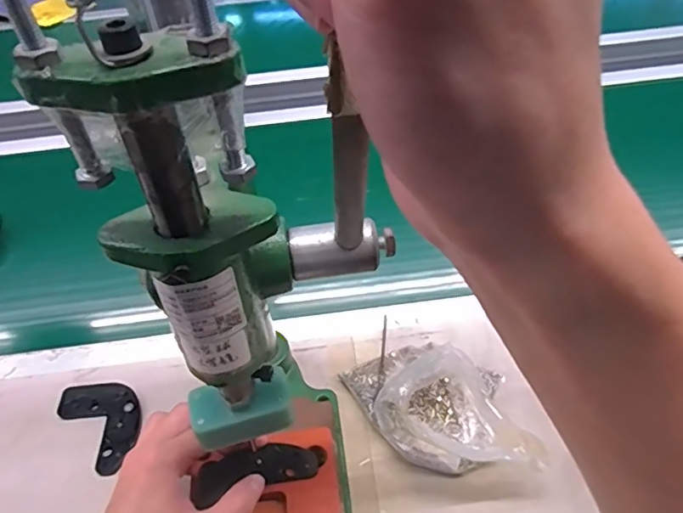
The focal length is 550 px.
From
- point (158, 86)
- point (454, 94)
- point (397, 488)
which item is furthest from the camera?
point (397, 488)

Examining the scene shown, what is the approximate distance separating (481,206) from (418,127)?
0.024 m

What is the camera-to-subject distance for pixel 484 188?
10.8cm

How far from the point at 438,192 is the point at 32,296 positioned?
46.87 inches

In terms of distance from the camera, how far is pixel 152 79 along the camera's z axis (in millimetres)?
177

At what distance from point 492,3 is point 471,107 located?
1.6 cm

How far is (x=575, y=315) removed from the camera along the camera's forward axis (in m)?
0.122

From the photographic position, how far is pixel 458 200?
0.111m

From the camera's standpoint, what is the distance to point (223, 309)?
0.828ft

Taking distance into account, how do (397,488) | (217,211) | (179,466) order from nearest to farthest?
1. (217,211)
2. (179,466)
3. (397,488)

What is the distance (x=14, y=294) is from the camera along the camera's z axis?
1.099 metres

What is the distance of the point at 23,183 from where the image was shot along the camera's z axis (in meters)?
0.983

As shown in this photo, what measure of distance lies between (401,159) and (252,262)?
172 mm

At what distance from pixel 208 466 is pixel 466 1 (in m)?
0.385

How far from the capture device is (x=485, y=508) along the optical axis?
41.4 centimetres

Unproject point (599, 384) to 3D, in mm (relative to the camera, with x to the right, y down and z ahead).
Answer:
(61, 30, 129)

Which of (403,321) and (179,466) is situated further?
(403,321)

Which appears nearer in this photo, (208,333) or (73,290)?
(208,333)

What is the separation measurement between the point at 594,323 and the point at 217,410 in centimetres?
25.6

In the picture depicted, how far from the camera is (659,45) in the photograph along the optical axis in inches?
37.44

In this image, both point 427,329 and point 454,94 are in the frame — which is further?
point 427,329

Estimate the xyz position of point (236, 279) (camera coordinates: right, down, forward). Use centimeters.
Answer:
(-4.8, 1.0, 25.0)

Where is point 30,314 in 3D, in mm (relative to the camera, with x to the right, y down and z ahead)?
(-632, 118, 1118)
